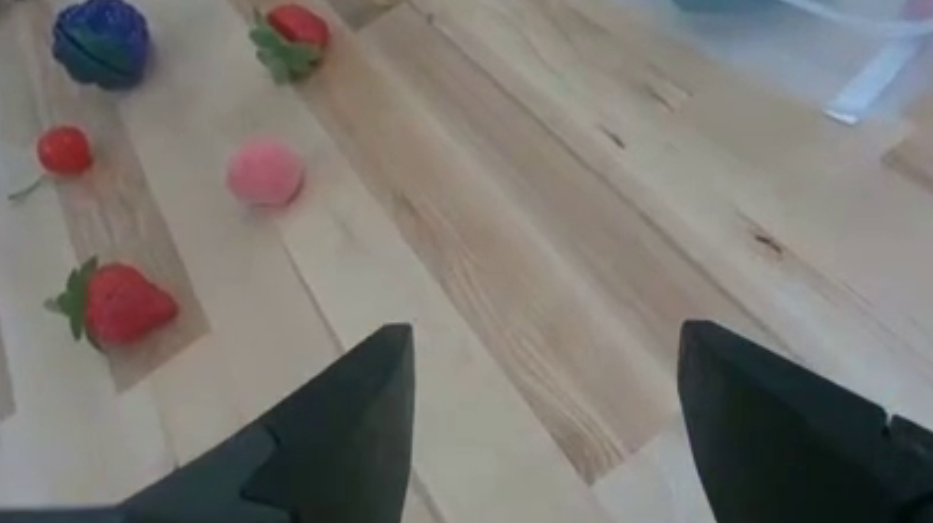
What lateral offset do the fingertips have to make up to be aligned with the strawberry at column 114, row 305?

Left 160 mm

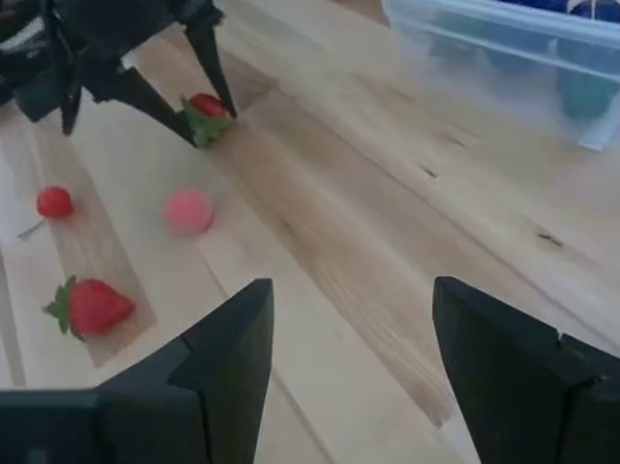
What lateral offset do the fingertips have to make up to be aligned with the strawberry at column 89, row 309?

Left 143 mm

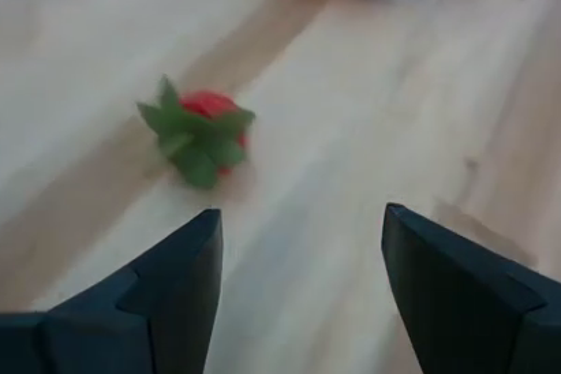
What lateral offset do the fingertips have to make up to be aligned with the red toy strawberry?

Left 31 mm

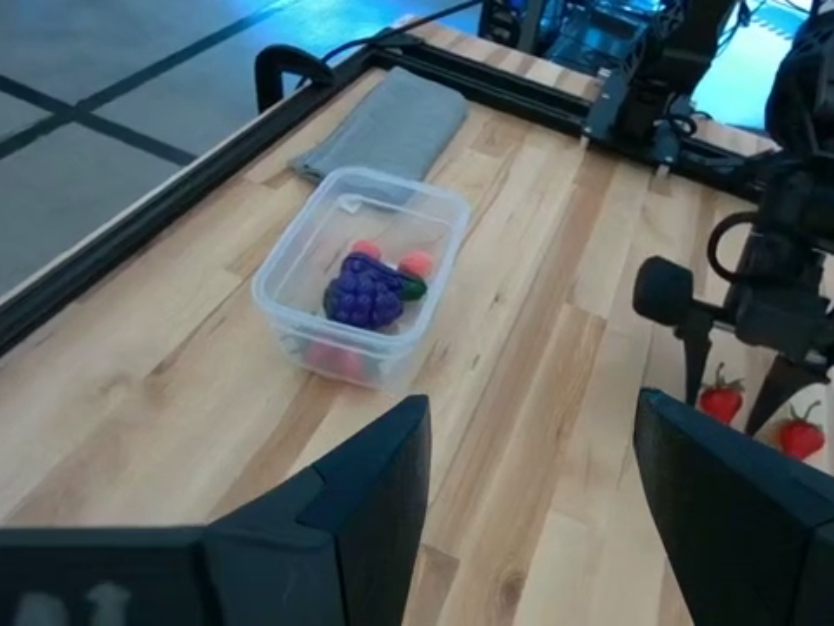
What lateral offset do the fingertips have to make up to be aligned with the red toy strawberry at column 803, row 435?

Right 252 mm

